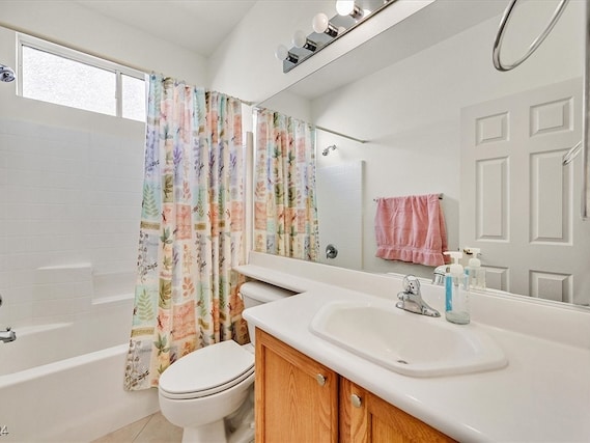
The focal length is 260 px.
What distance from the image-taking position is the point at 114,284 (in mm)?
2048

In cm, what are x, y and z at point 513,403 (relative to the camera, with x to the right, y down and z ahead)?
(40, 34, 50)

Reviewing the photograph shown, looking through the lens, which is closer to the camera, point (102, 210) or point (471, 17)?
point (471, 17)

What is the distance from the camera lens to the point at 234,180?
177 centimetres

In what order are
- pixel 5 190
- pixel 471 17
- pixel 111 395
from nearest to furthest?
pixel 471 17
pixel 111 395
pixel 5 190

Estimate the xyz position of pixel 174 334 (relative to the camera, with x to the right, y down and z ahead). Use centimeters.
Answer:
(-73, 68, 151)

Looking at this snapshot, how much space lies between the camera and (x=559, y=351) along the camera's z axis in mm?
709

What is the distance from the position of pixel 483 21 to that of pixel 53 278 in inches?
109

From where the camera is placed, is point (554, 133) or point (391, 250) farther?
point (391, 250)

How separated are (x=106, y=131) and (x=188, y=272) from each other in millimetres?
1449

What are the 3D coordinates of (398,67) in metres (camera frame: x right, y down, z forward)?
(0.45, -0.67, 1.15)

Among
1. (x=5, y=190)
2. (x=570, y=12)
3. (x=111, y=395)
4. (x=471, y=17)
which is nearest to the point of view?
(x=570, y=12)

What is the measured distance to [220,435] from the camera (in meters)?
1.21

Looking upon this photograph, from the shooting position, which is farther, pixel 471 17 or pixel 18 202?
pixel 18 202

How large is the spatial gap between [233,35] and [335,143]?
4.86 ft

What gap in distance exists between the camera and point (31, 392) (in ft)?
3.61

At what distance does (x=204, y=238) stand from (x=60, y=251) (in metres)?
1.20

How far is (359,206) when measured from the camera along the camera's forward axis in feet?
4.38

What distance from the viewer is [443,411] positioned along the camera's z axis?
1.55 ft

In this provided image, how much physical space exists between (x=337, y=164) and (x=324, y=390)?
1.08 m

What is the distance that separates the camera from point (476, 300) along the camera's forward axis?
882 millimetres

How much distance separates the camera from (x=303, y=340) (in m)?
0.72

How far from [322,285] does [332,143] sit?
78 centimetres
